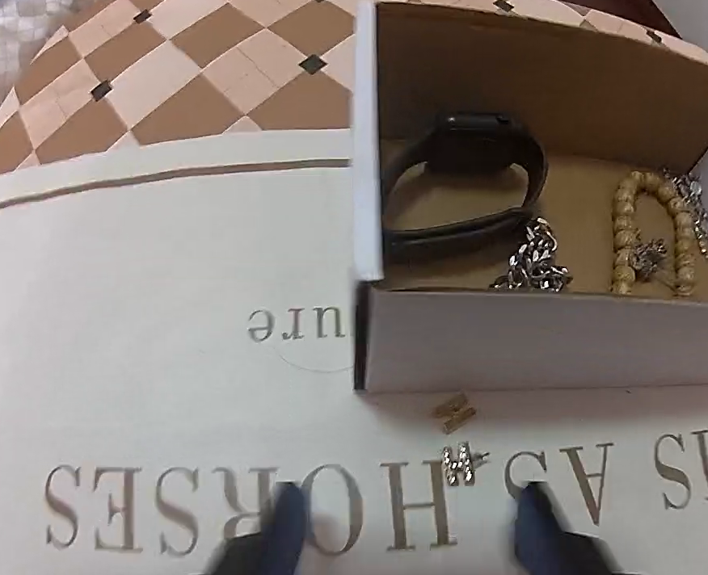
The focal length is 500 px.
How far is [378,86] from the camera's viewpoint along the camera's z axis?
18.7cm

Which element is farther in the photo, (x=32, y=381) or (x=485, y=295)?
(x=32, y=381)

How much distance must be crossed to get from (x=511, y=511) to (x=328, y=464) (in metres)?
0.061

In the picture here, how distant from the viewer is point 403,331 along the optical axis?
0.380 feet

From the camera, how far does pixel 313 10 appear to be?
0.904ft

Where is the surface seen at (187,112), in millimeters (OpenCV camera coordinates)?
(-84, -89, 228)

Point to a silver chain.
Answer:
(535,266)

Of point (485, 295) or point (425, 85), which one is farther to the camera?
point (425, 85)

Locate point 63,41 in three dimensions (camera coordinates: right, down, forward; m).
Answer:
(-0.207, -0.181, 0.277)

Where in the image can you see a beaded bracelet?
(648, 234)

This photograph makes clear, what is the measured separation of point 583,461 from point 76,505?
6.96 inches

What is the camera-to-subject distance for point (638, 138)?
0.658ft

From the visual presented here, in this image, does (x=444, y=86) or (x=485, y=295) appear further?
(x=444, y=86)

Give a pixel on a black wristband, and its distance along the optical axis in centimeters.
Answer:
[461, 186], 20.3 centimeters

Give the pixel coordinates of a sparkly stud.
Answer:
[461, 465]

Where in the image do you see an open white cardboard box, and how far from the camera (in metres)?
(566, 339), 0.122 metres

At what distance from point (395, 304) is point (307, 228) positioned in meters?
0.096

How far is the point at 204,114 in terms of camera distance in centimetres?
22.7

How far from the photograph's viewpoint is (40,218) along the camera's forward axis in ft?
0.651

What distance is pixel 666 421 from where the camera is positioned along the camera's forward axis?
0.507ft

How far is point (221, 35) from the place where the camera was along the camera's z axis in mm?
263

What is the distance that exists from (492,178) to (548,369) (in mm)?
97
